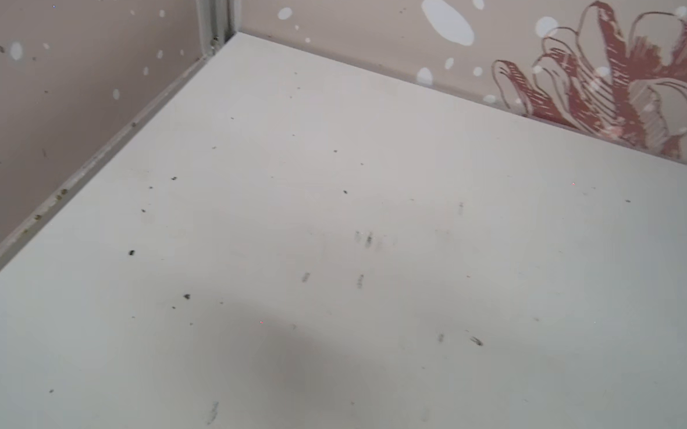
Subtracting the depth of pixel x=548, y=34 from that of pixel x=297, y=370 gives -19.8 cm.
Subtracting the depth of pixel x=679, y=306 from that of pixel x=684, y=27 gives 8.3 cm.
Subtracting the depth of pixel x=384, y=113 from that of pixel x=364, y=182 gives -6.4 cm.
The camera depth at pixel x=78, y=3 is 31.0 cm.
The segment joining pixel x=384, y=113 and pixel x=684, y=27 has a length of 25.9 cm.
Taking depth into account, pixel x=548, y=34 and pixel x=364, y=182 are 24.4 cm apart.
